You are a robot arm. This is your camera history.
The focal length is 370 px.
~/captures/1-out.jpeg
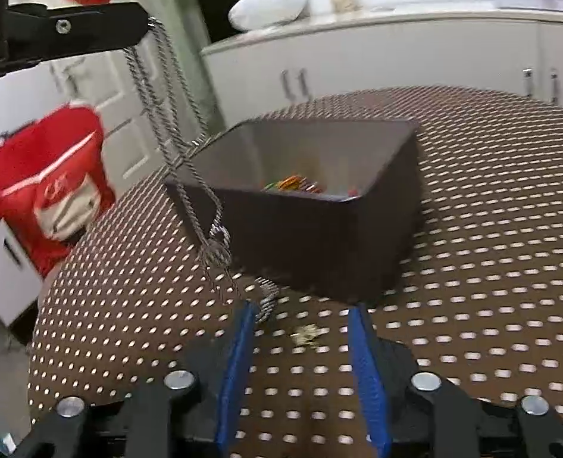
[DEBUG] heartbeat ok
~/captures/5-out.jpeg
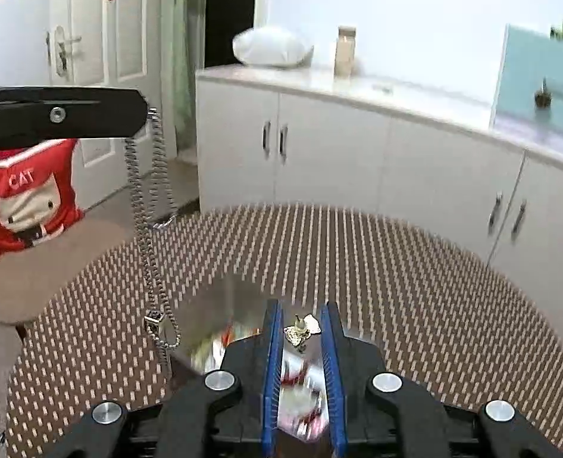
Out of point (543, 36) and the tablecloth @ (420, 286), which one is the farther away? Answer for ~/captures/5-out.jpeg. Point (543, 36).
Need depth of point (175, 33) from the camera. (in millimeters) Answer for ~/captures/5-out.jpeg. 2058 millimetres.
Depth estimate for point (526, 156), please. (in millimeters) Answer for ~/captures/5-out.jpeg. 755 millimetres.
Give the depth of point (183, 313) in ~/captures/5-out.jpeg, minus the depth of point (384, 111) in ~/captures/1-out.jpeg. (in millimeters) -133 millimetres.
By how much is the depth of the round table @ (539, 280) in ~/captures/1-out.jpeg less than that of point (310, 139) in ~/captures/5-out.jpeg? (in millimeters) 957 millimetres.
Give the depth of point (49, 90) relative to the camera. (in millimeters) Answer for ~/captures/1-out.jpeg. 1449 millimetres.
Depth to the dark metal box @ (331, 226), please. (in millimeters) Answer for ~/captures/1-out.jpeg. 164 millimetres.
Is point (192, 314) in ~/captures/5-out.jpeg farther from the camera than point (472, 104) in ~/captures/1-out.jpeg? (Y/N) N.
